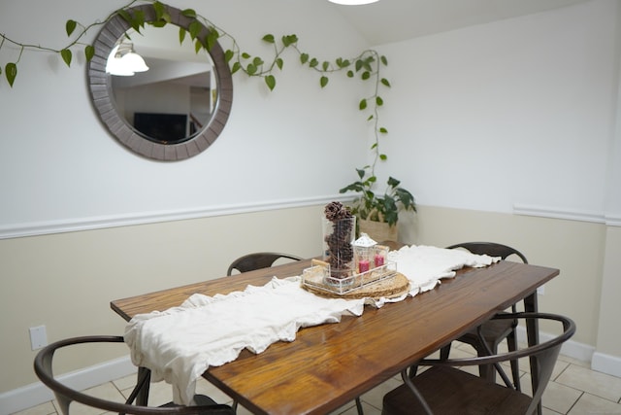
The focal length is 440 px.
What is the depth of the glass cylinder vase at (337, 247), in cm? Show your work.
Endpoints: (339, 219), (339, 278)
Real size ≈ 22.2 cm
Size in pixels = 278 − 219 = 59 px
Depth = focal length × real size ÷ size in pixels = 440 × 22.2 ÷ 59 = 165.6 cm
